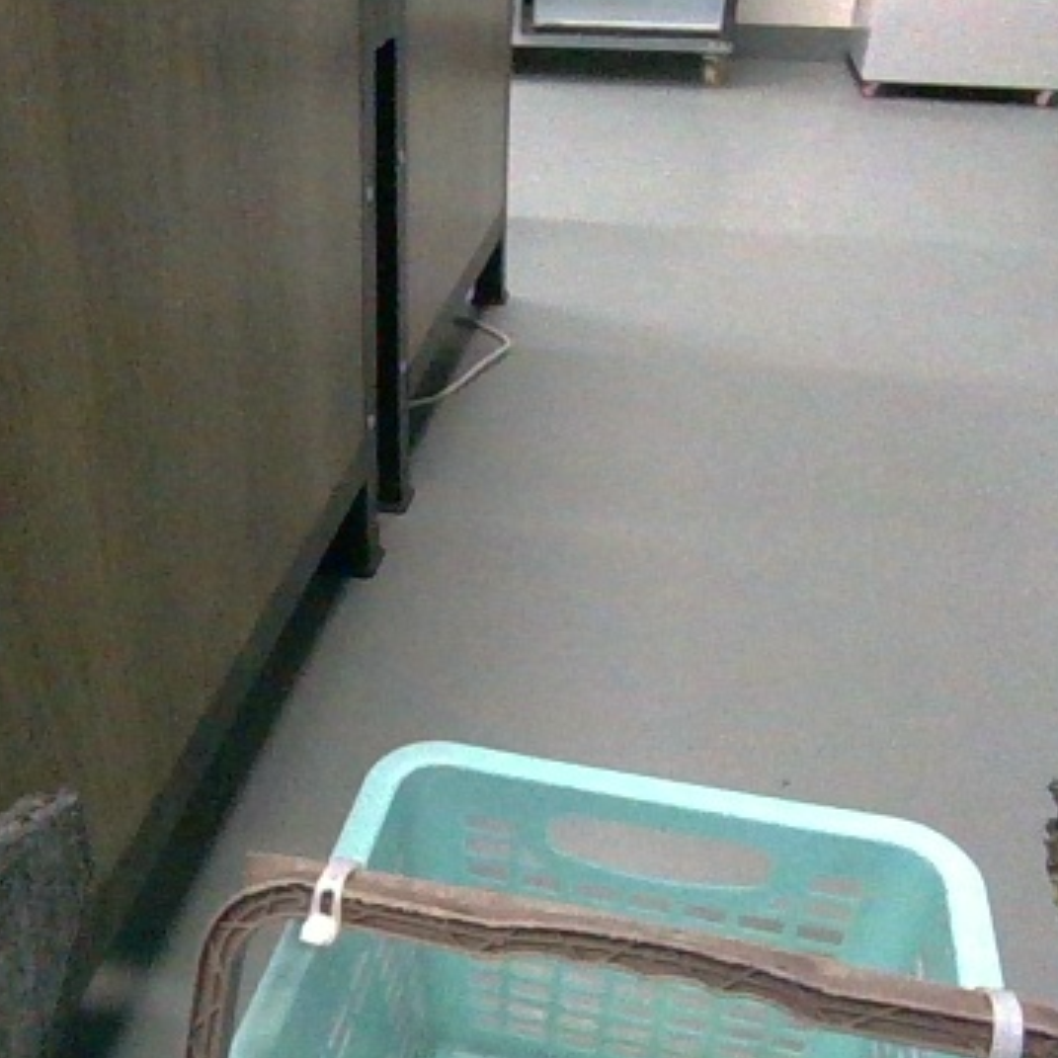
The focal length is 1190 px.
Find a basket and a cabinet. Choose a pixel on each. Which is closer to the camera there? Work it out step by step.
Basket: at (466, 843), depth ~ 60.5 cm
Cabinet: at (81, 294), depth ~ 48.8 cm
Compare the depths: 48.8 < 60.5
Closer: cabinet
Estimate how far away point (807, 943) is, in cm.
58.2
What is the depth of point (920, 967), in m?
0.53
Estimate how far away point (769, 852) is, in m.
0.56
